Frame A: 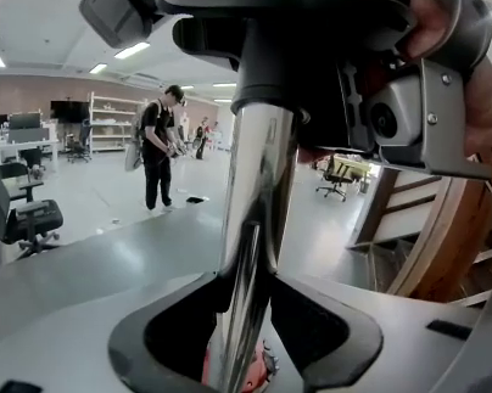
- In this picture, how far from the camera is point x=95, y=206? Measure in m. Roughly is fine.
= 2.2
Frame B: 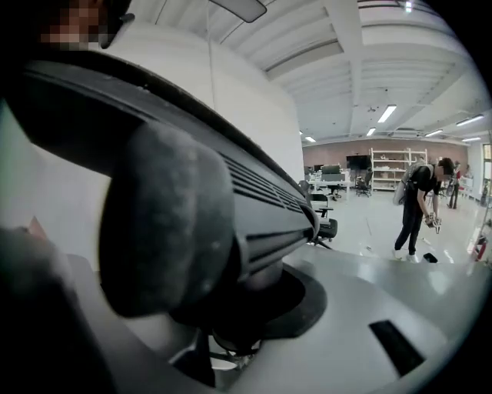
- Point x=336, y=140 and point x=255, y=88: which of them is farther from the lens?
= point x=336, y=140
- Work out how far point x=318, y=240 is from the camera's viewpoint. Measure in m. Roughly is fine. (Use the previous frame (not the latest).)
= 2.1
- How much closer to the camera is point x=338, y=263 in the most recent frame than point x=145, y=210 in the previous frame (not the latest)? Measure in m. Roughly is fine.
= 1.4
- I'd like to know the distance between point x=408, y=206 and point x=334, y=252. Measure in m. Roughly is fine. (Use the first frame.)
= 0.9
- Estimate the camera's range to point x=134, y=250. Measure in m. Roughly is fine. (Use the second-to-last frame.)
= 1.3
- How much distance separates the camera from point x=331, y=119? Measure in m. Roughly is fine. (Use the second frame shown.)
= 3.0
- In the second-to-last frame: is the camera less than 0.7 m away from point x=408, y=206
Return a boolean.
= False
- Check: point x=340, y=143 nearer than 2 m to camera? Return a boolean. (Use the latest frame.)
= False
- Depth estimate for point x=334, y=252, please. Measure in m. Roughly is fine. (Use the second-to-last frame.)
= 1.9
